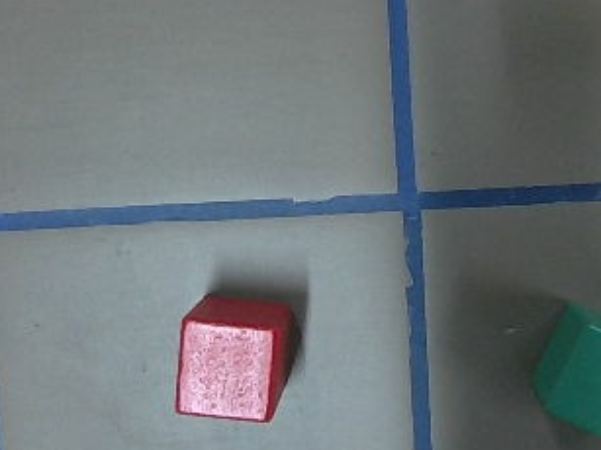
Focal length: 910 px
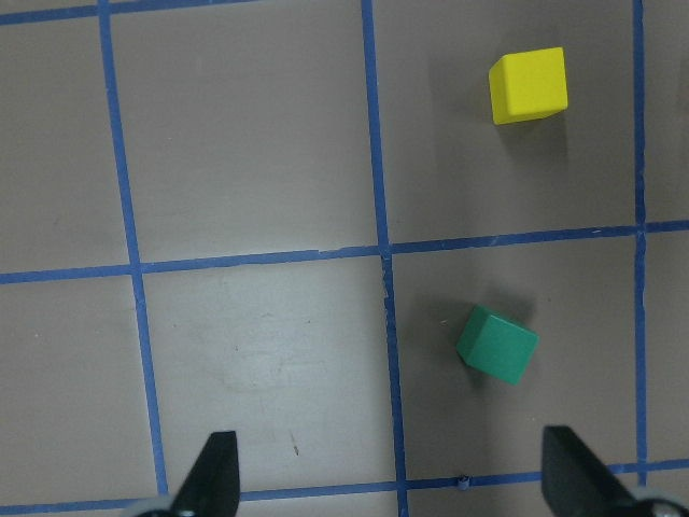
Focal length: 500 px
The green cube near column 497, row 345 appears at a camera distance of 44 cm.
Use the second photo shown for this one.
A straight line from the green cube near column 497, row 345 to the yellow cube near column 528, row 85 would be 22 cm long.
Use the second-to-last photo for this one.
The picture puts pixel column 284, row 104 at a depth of 49 cm.
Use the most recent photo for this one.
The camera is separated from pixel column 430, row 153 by 47 cm.
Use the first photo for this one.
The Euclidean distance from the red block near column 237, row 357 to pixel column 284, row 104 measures 14 cm.
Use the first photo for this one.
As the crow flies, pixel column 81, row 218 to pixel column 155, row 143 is 6 cm.
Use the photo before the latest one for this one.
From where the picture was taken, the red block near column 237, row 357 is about 46 cm away.
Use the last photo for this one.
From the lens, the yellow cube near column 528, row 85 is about 41 cm away.
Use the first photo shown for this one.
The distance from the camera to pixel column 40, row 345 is 52 cm.
